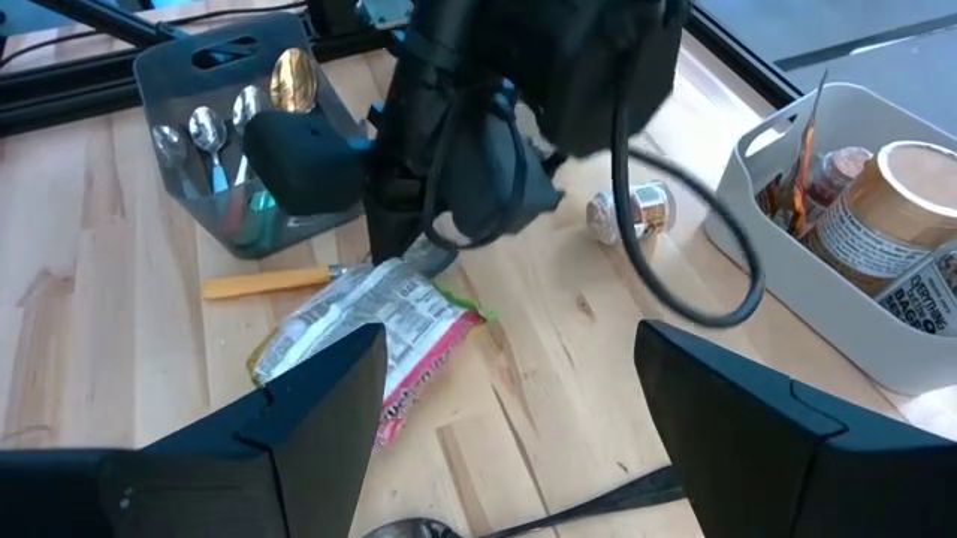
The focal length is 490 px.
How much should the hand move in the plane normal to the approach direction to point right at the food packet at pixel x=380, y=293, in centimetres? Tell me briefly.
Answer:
The gripper should go 7.0 cm left and 6.6 cm down.
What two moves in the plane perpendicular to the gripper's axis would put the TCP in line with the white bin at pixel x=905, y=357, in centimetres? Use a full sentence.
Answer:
It's 24.4 cm right and 9.5 cm down in the gripper's frame.
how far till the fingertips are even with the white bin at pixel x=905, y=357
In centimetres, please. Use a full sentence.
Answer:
The white bin at pixel x=905, y=357 lies ahead of the gripper tips, along the gripper axis, by 15.3 cm.
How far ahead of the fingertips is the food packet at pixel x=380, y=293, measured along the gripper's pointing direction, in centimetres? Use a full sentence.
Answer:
Depth-wise, along the approach, the food packet at pixel x=380, y=293 lies in front of the fingers by 18.1 cm.
